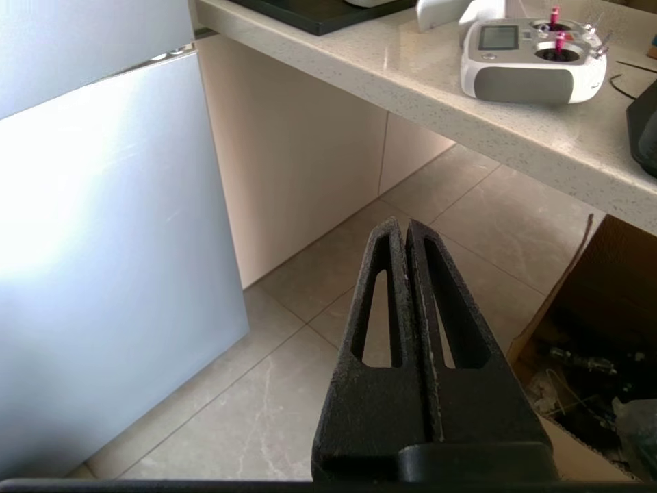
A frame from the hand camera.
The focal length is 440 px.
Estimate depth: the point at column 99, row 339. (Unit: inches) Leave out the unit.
33.9

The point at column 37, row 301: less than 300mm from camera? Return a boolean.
False

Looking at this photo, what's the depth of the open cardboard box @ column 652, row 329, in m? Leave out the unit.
1.071

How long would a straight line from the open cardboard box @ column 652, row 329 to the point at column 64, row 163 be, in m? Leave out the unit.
1.337

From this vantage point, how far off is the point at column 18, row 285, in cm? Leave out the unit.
69.9

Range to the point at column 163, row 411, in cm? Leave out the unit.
109.9

